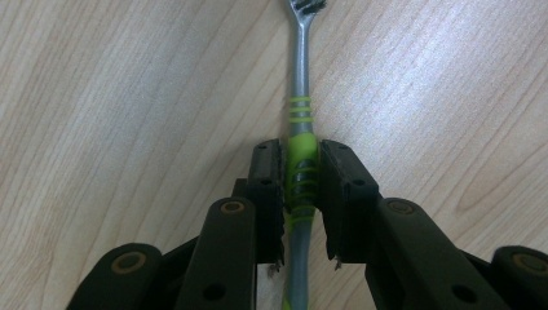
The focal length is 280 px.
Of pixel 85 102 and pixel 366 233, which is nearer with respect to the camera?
pixel 366 233

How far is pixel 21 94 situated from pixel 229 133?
0.079m

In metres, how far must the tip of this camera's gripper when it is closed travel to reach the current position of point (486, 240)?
0.085

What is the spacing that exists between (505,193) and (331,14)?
99 mm

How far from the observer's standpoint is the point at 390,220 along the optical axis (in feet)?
0.214

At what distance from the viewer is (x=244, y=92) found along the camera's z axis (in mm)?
104

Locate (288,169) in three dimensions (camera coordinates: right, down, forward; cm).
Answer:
(0.5, 0.5, 8.9)

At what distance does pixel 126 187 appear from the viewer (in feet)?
0.372

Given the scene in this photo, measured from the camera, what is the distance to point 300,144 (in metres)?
0.086

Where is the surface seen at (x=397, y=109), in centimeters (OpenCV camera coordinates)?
(4.6, -1.7, 10.5)

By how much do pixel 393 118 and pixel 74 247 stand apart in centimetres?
14.3

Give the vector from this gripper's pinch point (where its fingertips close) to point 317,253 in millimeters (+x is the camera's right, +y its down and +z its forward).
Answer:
(9, 35, 6)

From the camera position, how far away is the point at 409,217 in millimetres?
66

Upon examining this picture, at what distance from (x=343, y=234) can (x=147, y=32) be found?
93 millimetres

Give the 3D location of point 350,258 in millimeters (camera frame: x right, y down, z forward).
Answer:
(21, 29, 78)

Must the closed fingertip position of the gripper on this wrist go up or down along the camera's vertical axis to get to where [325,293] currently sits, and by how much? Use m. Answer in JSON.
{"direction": "down", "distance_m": 0.054}

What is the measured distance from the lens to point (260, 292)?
4.92 inches

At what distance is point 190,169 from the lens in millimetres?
111

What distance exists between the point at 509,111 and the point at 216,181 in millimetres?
115

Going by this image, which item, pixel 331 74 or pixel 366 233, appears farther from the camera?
pixel 331 74

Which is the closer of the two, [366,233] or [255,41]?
[366,233]

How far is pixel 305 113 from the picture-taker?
9.8 cm

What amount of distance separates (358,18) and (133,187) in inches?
4.21

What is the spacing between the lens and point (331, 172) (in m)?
0.080

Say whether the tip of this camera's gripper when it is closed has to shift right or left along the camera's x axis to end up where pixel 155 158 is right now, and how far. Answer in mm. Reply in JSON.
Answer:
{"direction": "left", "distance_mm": 56}
